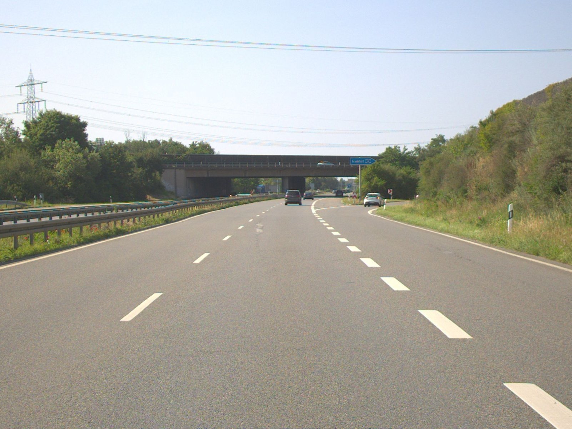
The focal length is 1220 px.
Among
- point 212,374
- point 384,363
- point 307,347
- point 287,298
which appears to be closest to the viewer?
point 212,374

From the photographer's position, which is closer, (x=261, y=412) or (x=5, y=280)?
(x=261, y=412)

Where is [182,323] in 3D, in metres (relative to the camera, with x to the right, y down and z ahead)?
(-1.17, 1.23, 13.88)

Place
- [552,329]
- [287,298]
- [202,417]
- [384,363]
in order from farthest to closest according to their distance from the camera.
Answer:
[287,298]
[552,329]
[384,363]
[202,417]

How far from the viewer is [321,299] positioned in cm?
1723

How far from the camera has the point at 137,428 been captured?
7791 millimetres

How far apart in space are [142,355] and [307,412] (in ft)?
10.1

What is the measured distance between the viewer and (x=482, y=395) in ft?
30.0

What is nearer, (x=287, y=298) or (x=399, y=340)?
(x=399, y=340)

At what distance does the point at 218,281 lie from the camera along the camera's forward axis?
2058 cm

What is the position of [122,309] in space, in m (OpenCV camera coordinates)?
(-2.04, 1.18, 15.31)

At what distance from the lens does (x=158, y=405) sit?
8.63 meters

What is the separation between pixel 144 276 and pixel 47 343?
370 inches

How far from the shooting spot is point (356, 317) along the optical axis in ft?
48.1

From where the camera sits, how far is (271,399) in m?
8.87

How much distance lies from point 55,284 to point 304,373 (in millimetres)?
9864

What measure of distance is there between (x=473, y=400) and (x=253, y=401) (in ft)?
5.24

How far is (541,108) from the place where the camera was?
207 ft

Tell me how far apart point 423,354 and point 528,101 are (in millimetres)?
62216

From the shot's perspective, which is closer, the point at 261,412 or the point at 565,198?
the point at 261,412

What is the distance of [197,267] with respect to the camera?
2378 cm

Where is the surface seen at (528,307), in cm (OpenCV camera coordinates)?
(320, 122, 1619)

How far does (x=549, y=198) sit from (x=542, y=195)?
2520 millimetres
